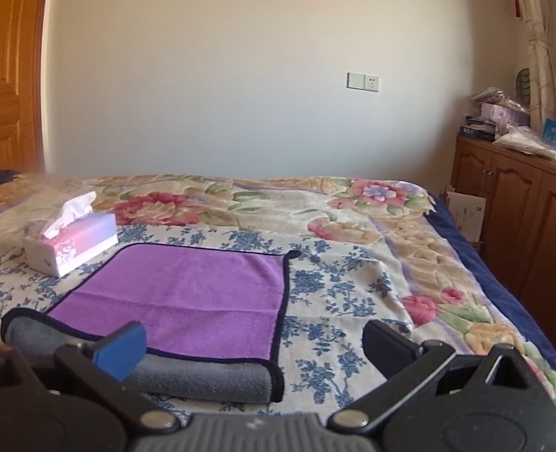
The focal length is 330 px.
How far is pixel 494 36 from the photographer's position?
1352 millimetres

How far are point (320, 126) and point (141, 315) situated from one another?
1.475 m

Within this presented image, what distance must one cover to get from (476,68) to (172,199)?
1730mm

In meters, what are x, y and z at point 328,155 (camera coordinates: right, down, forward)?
(0.263, -0.370, 1.680)

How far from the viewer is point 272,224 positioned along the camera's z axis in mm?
710

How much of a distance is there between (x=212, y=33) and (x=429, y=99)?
1.185 meters

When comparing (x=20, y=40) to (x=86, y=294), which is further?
(x=20, y=40)

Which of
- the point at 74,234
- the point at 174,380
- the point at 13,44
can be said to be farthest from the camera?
the point at 13,44

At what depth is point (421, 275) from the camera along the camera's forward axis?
0.528m

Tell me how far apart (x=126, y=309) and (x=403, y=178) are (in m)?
1.643

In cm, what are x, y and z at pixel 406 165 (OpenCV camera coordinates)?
(70.1, -33.1, 167.1)

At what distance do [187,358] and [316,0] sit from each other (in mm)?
1726

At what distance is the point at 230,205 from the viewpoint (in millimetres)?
842

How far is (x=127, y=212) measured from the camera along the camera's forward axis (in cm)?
74.0

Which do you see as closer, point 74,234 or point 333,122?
point 74,234

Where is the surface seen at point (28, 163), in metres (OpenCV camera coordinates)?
(-1.479, -0.402, 1.524)

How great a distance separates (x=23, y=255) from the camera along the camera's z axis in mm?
455

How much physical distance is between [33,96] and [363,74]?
1.895 m

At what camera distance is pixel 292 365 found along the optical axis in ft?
0.970

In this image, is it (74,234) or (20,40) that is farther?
(20,40)

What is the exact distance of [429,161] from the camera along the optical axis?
5.417 feet

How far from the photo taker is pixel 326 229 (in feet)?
2.269

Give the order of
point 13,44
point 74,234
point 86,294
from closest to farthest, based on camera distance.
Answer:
point 86,294 → point 74,234 → point 13,44
